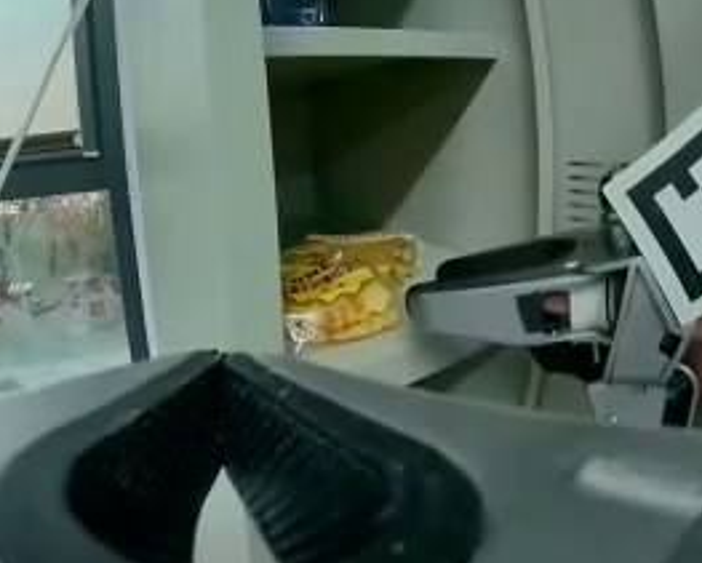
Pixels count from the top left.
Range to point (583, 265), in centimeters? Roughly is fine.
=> 19
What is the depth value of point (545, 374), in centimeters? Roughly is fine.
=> 39
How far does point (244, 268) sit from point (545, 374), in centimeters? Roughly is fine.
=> 32
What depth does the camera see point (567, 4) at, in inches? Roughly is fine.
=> 11
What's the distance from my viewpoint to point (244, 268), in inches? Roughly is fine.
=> 8
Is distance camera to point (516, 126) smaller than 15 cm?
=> No
